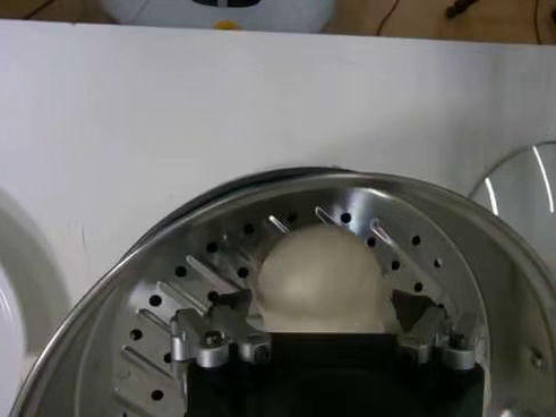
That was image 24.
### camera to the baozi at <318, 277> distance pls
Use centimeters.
Around 22.8 cm.

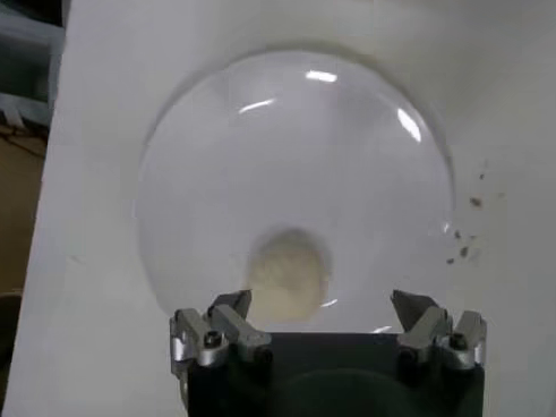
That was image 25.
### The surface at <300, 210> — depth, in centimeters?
Around 38.5 cm.

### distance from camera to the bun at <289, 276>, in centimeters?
Around 38.7 cm.

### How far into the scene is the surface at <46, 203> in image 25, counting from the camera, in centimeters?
Around 37.6 cm.

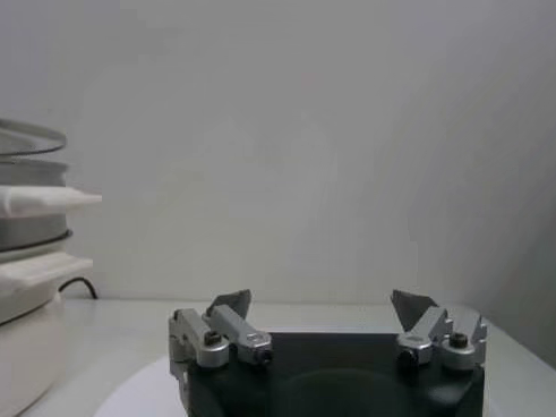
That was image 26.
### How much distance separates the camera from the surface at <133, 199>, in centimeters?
Around 65.5 cm.

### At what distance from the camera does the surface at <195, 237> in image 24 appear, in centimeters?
Around 22.2 cm.

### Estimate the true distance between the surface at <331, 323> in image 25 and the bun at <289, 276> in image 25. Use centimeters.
Around 7.0 cm.

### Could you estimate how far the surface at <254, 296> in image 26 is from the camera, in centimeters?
Around 65.2 cm.

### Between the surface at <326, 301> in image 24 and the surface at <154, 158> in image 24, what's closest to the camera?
The surface at <326, 301> in image 24.

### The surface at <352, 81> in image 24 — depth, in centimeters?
Around 38.2 cm.

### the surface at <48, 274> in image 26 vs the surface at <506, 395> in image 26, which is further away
The surface at <506, 395> in image 26.

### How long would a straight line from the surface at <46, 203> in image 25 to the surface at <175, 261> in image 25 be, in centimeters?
Around 13.6 cm.

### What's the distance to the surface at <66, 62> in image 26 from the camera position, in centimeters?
Around 64.5 cm.

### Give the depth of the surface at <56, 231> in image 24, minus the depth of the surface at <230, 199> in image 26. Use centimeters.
-29.1 cm.

